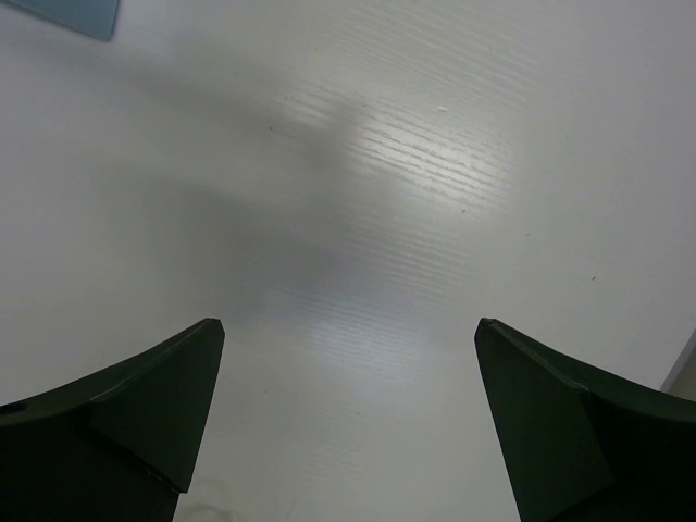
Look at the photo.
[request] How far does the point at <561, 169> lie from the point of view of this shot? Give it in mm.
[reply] 244 mm from the camera.
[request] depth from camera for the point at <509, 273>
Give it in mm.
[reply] 260 mm.
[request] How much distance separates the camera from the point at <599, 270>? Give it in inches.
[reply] The depth is 10.4 in.
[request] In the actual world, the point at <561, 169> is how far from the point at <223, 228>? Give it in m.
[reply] I'd say 0.196 m.
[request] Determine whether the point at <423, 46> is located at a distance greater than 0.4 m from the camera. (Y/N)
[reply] N
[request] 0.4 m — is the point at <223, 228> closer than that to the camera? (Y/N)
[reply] Y
